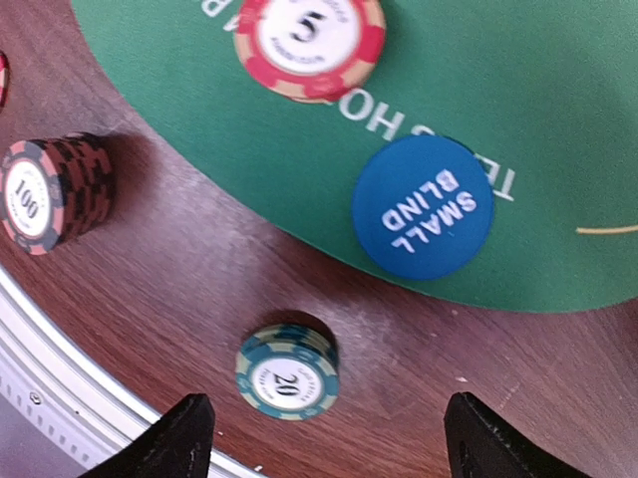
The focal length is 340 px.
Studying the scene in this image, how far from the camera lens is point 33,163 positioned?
7.9 centimetres

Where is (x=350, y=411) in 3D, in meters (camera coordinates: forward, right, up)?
(0.139, 0.012, -0.080)

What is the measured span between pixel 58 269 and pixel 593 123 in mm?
242

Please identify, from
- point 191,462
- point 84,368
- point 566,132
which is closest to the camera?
point 191,462

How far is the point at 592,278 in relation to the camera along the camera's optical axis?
0.375 feet

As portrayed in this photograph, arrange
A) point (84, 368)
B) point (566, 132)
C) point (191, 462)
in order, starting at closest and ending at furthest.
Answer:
point (191, 462), point (566, 132), point (84, 368)

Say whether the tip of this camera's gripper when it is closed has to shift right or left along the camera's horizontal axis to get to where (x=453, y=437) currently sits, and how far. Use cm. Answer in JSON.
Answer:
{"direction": "right", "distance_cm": 4.0}

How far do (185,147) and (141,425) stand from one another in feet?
0.509

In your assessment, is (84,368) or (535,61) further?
(84,368)

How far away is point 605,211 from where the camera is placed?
106mm

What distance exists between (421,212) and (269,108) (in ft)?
0.196

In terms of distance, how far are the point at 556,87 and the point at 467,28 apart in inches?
1.58

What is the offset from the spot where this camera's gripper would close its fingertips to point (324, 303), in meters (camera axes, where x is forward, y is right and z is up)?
(0.032, -0.001, 0.030)

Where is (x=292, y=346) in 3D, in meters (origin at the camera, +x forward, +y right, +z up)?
(0.115, -0.011, -0.039)

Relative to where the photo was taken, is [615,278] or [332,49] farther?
[615,278]

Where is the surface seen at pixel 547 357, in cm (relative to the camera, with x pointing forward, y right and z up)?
(12.8, 10.5, -5.7)

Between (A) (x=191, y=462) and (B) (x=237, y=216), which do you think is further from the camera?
(B) (x=237, y=216)

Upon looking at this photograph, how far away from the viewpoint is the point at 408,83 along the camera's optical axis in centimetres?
9.9

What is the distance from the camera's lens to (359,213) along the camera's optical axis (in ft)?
0.354

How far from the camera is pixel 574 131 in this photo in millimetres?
99

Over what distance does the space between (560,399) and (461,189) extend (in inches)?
5.36

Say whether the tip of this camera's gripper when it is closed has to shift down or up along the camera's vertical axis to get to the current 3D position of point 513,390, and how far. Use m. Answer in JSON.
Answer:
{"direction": "down", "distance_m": 0.020}

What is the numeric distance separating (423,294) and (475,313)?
0.025 m

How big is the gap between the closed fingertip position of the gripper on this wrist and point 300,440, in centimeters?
7.3

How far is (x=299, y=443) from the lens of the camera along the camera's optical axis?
14.7 cm

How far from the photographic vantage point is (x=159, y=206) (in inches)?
4.60

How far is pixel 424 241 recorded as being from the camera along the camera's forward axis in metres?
0.109
